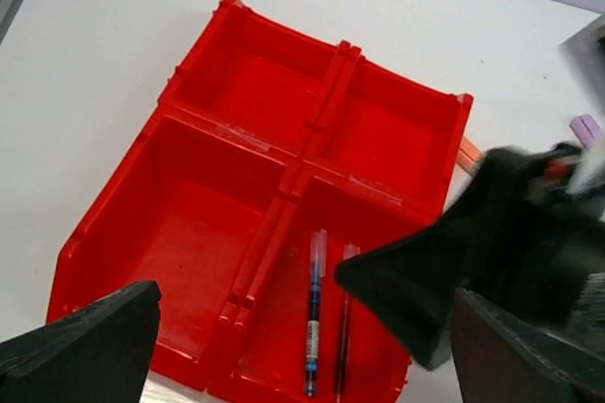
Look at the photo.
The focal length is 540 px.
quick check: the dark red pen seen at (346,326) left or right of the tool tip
right
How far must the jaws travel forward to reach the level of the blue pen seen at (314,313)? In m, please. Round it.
0.15 m
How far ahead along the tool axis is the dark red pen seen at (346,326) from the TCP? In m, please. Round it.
0.14 m
